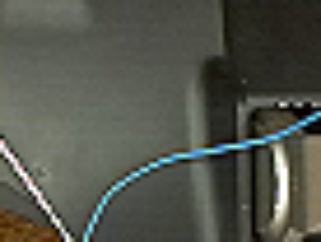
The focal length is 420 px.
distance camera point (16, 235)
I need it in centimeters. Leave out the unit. 67.6
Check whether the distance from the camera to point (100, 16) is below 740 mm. Yes.
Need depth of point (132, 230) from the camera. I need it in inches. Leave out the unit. 15.5
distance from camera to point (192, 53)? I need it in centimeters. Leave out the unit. 42.0
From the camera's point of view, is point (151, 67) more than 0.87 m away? No.
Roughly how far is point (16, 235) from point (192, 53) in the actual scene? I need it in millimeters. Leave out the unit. 439
